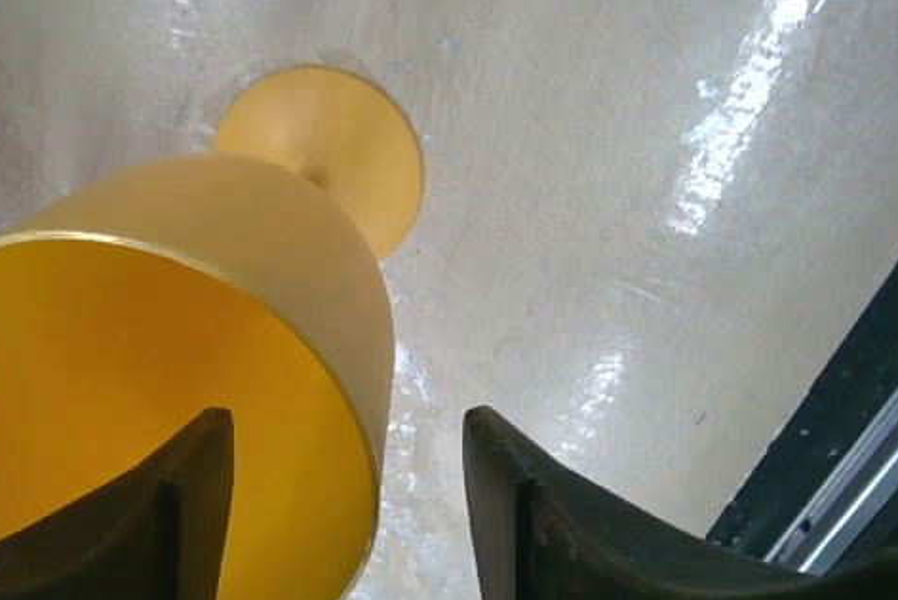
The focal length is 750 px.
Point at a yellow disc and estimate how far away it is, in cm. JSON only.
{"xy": [316, 122], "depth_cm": 25.0}
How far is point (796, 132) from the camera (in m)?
0.230
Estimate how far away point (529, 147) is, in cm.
24.4
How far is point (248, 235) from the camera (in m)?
0.118
